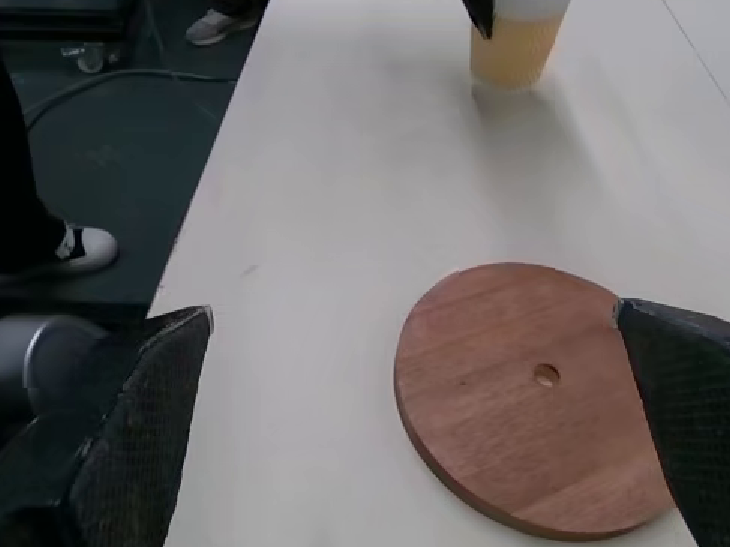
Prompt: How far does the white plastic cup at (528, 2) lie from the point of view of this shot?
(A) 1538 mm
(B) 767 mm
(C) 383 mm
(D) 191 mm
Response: C

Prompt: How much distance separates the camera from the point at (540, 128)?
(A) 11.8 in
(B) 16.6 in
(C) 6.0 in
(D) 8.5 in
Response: B

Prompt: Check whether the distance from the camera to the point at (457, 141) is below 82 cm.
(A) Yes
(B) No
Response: A

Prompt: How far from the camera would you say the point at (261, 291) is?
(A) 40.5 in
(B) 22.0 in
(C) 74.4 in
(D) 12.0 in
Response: D

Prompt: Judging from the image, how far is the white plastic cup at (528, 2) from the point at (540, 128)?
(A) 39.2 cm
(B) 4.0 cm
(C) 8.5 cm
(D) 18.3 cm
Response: C

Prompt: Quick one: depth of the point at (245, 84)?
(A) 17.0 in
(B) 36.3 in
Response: A

